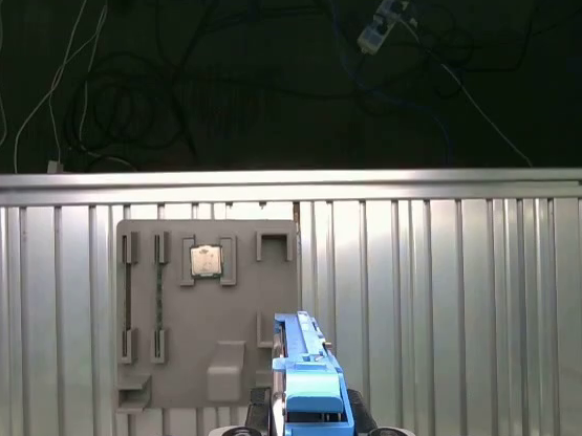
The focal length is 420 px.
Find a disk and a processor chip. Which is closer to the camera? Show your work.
Disk: pixel (309, 367), depth ≈ 14.6 cm
Processor chip: pixel (206, 259), depth ≈ 46.8 cm
Depths: 14.6 < 46.8
Closer: disk
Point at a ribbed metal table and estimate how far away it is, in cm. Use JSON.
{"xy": [470, 324], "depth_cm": 50.7}
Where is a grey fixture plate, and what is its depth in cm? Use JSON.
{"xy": [209, 346], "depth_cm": 48.0}
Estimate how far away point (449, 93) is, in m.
1.366
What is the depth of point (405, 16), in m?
1.351
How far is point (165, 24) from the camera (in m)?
1.314
